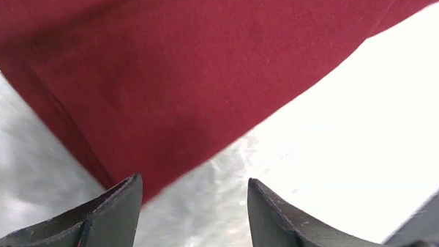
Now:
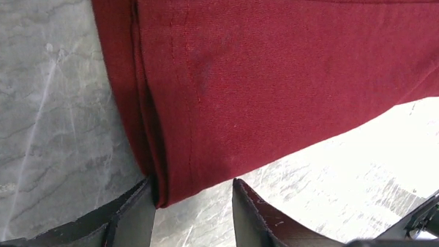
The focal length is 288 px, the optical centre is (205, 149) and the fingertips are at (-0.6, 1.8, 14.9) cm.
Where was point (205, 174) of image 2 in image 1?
[158, 172]
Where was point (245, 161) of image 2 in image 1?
[198, 151]
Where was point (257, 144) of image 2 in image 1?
[204, 133]
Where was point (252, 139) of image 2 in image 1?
[197, 129]
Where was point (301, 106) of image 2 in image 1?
[237, 84]
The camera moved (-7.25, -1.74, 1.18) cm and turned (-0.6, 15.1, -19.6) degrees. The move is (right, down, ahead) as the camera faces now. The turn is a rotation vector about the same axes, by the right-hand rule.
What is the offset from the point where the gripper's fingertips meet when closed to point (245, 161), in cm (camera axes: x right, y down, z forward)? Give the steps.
Same point in image 1: (198, 151)
Lens distortion: small
With the camera's turn undone = (198, 151) rotated by (0.6, -15.1, 19.6) degrees = (122, 132)
Parallax in x = 122 - 245 = -123 px
Pixels from centre = 122 - 205 = -83 px
Depth = (focal length × move right - pixels from centre × move ahead) / parallax = (288 × (-7.25) - (-83) × 1.18) / (-123) = (-2088 - (-97.94)) / (-123) = -1990.06 / (-123) = 16.2 cm
Right of the camera = (x - centre x) × depth / focal length = (245 - 205) × 16.2 / 288 = 2.2 cm
Down from the camera = (y - centre y) × depth / focal length = (161 - 149) × 16.2 / 288 = 0.7 cm
Offset = (right, down, depth) - fingertips = (2.2, 0.7, 16.2) - (-0.6, 1.8, 14.9) = (2.8, -1.1, 1.3) cm
Between the fingers? no
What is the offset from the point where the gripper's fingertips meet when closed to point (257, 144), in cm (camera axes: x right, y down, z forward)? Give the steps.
Same point in image 1: (204, 133)
Lens distortion: small
With the camera's turn undone = (204, 133) rotated by (0.6, -15.1, 19.6) degrees = (134, 117)
Parallax in x = 134 - 257 = -123 px
Pixels from centre = 134 - 205 = -71 px
Depth = (focal length × move right - pixels from centre × move ahead) / parallax = (288 × (-7.25) - (-71) × 1.18) / (-123) = (-2088 - (-83.78)) / (-123) = -2004.22 / (-123) = 16.3 cm
Right of the camera = (x - centre x) × depth / focal length = (257 - 205) × 16.3 / 288 = 2.9 cm
Down from the camera = (y - centre y) × depth / focal length = (144 - 149) × 16.3 / 288 = -0.3 cm
Offset = (right, down, depth) - fingertips = (2.9, -0.3, 16.3) - (-0.6, 1.8, 14.9) = (3.5, -2.1, 1.4) cm
Between the fingers? no
